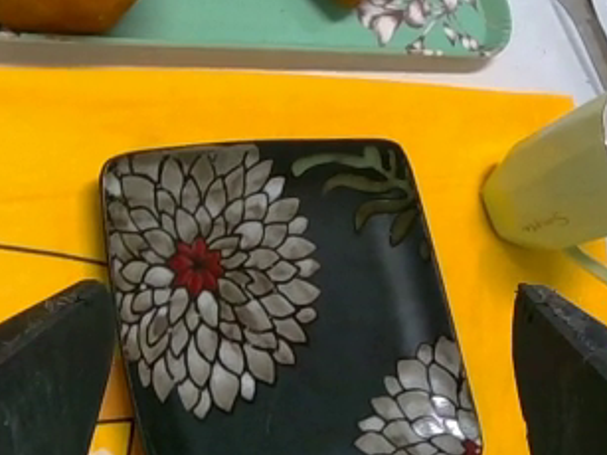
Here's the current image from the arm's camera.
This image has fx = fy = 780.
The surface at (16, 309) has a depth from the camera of 34.3 cm.
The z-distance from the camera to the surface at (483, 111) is 53.9 cm.
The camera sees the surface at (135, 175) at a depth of 36.6 cm.
